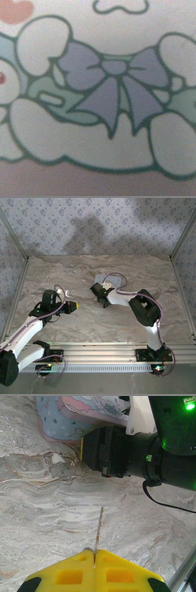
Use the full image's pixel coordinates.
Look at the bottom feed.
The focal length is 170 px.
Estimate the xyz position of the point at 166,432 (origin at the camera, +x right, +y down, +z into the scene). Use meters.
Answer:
(0.055, -0.050, 0.140)

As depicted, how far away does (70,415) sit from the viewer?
0.210 meters

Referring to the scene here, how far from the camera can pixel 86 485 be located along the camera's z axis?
11.17 inches

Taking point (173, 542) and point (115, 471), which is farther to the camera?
point (173, 542)

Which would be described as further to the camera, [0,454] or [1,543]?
[0,454]

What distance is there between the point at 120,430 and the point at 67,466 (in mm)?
103

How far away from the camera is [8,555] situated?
18.4cm

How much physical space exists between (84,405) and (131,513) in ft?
0.691

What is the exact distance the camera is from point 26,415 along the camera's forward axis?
0.248m

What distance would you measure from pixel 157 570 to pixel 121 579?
311 mm

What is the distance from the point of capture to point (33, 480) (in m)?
0.227

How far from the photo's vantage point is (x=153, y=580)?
0.204 feet

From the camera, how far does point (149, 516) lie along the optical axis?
0.372m

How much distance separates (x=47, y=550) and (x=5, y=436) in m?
0.158

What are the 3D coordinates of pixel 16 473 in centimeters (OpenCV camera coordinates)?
(-10.5, -2.7, 21.5)

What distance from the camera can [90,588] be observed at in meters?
0.057

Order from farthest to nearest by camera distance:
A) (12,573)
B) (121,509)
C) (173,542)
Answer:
(173,542), (121,509), (12,573)
